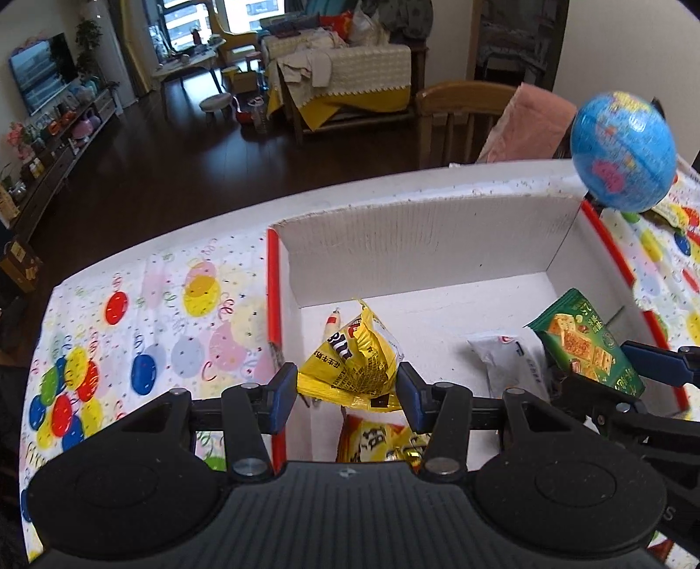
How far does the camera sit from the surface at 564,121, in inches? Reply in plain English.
In camera coordinates, the surface at 564,121 has a depth of 22.4 inches.
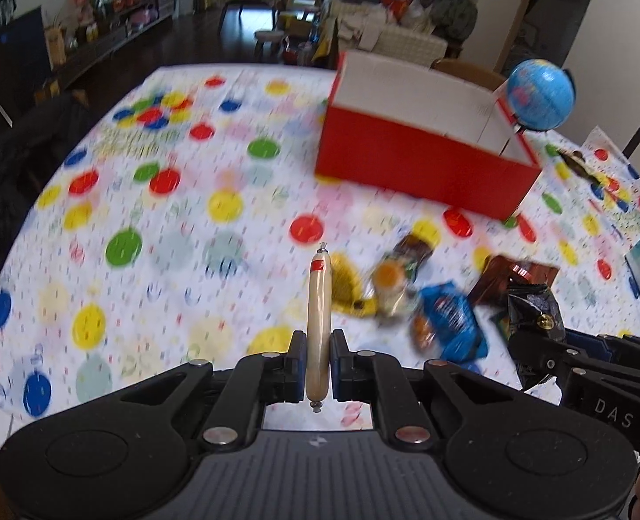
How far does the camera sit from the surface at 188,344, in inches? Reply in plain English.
In camera coordinates, the surface at 188,344 has a depth of 10.4 inches.
